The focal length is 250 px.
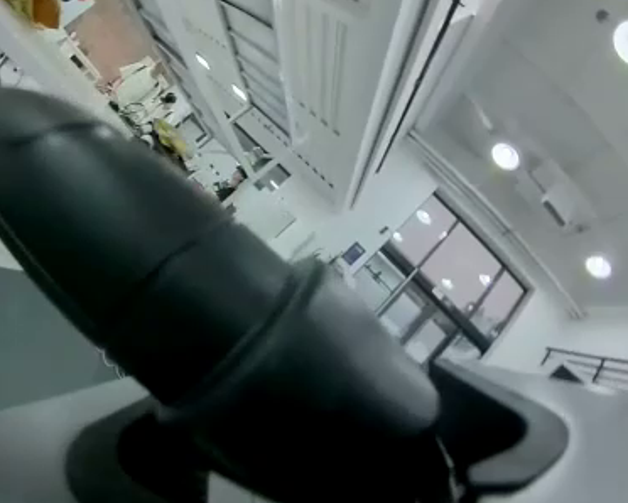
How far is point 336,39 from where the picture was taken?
190.3 cm

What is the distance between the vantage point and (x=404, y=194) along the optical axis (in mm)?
5526

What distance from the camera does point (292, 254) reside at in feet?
16.487

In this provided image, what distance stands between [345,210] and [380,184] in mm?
1098

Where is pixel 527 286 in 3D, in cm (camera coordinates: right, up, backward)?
(534.0, -93.3, -519.4)

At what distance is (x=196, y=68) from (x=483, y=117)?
5.534m

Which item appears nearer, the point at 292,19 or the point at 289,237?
the point at 292,19

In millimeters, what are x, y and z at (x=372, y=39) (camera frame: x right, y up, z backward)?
(407, 1544, -1483)

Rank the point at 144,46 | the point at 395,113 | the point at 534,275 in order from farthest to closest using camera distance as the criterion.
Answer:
the point at 534,275 → the point at 144,46 → the point at 395,113

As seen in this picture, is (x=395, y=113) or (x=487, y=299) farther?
(x=487, y=299)

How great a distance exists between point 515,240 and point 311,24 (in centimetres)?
593.5

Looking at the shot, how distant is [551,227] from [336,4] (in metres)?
6.037

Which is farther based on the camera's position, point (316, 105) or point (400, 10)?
point (316, 105)

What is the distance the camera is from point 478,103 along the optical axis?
13.411ft

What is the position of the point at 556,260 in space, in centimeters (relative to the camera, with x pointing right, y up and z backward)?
(565.7, -28.5, -453.8)

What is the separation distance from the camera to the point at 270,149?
582.4cm

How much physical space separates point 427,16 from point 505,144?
408.1cm

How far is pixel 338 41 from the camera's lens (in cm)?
191.0

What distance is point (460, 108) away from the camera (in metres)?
4.495

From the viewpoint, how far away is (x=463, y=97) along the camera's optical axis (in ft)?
13.876

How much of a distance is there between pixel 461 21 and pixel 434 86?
1541 millimetres

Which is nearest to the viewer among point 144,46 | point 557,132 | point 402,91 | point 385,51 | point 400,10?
point 400,10

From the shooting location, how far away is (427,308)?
5.364 meters
